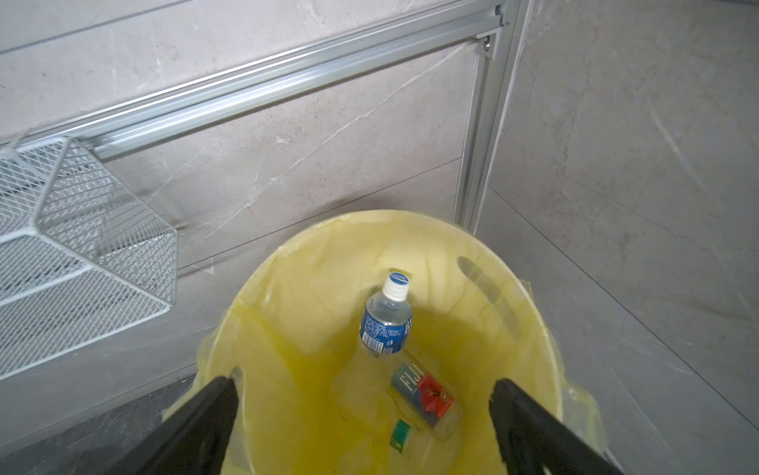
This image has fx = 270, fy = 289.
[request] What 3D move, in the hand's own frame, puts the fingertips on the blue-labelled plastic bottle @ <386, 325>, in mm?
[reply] It's 30 millimetres to the right, 146 millimetres down and 181 millimetres forward in the gripper's frame.
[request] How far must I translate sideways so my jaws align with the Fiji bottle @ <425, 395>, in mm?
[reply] I'd say 95 millimetres to the right.
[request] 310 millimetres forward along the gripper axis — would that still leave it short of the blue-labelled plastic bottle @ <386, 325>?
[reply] No.
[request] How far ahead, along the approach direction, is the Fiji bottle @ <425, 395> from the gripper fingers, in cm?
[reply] I'd say 18.9 centimetres.
